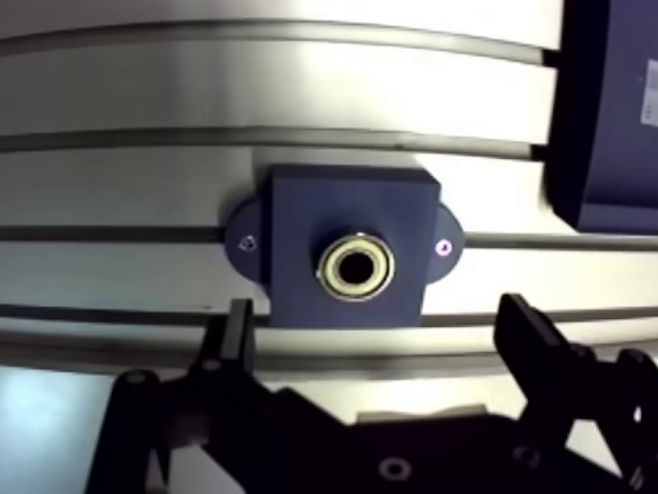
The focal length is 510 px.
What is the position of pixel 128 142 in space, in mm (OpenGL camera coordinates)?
(-96, 51, -226)

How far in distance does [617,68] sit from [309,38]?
16.1 cm

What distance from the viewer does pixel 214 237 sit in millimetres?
249

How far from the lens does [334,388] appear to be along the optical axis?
280mm

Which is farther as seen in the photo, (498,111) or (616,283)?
(616,283)

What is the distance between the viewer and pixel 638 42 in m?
0.22

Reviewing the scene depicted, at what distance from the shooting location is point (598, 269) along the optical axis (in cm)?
27.8

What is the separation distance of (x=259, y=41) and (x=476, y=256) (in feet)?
0.51

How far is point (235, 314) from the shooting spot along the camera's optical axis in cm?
15.0

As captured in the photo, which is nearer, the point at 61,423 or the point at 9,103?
the point at 9,103

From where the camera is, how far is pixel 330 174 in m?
0.22

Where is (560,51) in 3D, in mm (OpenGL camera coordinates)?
(121, 100, -227)

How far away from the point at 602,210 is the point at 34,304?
1.021 ft

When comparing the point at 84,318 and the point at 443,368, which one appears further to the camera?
the point at 443,368

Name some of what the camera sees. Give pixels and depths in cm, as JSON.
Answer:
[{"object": "slotted table", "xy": [62, 93], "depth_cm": 20.7}]

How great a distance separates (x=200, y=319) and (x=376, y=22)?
178 millimetres

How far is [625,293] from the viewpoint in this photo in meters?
0.29

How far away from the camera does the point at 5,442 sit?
27.7 cm
